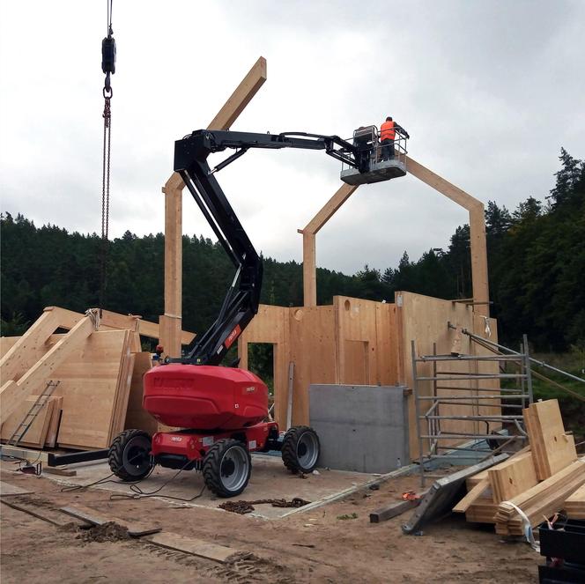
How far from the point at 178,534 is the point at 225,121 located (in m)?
6.96

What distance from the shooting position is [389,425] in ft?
29.3

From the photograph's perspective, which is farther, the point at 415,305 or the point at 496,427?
the point at 496,427

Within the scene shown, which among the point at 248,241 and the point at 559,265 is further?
the point at 559,265

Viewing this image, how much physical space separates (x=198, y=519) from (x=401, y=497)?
8.51 feet

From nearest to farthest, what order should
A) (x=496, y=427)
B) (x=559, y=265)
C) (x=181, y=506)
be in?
(x=181, y=506), (x=496, y=427), (x=559, y=265)

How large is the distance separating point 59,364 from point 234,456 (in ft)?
15.5

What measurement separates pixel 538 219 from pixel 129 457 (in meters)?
51.4

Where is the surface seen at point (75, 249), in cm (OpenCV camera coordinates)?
(-2371, -462, 6388)

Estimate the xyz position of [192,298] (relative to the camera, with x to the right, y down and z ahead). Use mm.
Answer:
(-9491, 585, 55531)

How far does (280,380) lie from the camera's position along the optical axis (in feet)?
39.9

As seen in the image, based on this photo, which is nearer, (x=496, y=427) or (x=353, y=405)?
(x=353, y=405)

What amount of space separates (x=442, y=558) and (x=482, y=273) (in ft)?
28.6

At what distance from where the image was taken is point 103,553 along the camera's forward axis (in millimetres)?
5039

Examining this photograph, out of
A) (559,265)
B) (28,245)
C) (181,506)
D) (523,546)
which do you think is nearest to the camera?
(523,546)

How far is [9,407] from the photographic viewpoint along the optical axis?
9891 millimetres

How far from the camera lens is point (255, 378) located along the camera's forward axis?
824 cm

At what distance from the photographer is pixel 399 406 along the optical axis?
349 inches

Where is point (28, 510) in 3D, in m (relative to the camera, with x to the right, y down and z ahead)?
(-2.95, 2.44, 6.54)

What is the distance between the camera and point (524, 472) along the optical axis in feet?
20.2

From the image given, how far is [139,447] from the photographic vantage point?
8.51 metres

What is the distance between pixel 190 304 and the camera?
55.2 metres

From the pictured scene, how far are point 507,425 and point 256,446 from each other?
9.30m
